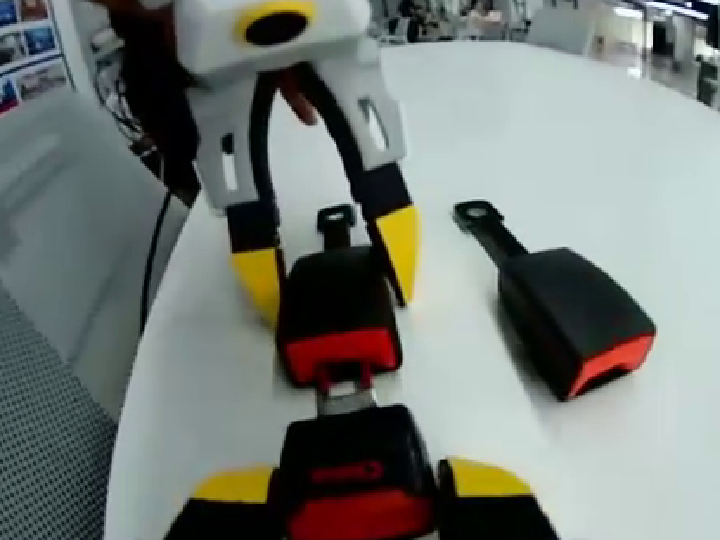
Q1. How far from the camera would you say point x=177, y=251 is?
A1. 273 millimeters

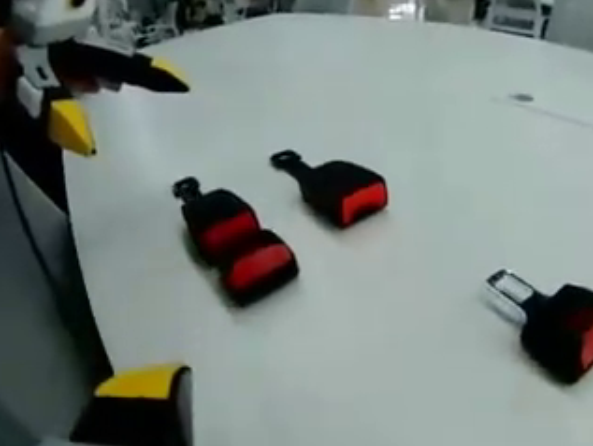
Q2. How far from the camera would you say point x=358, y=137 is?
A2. 456 millimeters

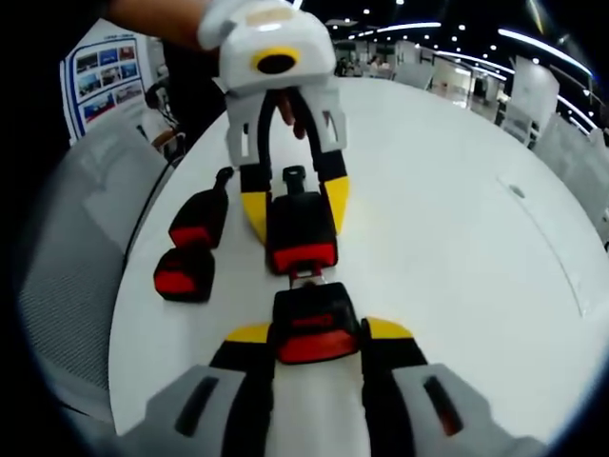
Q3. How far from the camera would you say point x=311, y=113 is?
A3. 131 millimeters

